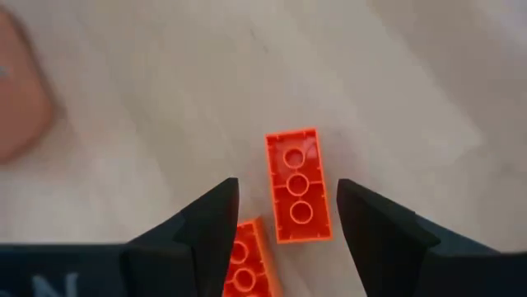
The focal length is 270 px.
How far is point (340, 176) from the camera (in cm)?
17.4
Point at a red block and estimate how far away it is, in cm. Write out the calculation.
Location: (300, 209)
Opposite edges: (292, 131), (305, 241)
Apparent size = √((305 − 292)² + (241 − 131)²) = 111 px
True size ≈ 6.1 cm
Distance from the camera = focal length × true size / apparent size = 270 × 6.1 / 111 = 14.8 cm
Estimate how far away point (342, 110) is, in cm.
17.9
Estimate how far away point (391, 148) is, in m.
0.170
